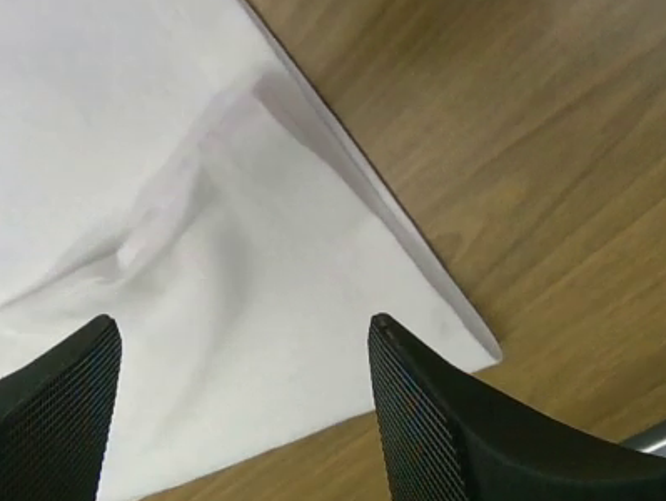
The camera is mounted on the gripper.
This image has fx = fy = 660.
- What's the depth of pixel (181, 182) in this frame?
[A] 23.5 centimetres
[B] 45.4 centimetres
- A
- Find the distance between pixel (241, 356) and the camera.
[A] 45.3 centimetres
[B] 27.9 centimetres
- B
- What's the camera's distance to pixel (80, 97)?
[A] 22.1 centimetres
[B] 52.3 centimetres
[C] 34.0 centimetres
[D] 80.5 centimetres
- A
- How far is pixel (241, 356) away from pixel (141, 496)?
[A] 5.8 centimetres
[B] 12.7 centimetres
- B
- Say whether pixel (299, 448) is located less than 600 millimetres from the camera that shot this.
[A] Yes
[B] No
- A
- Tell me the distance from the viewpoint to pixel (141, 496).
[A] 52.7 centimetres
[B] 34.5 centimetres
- B
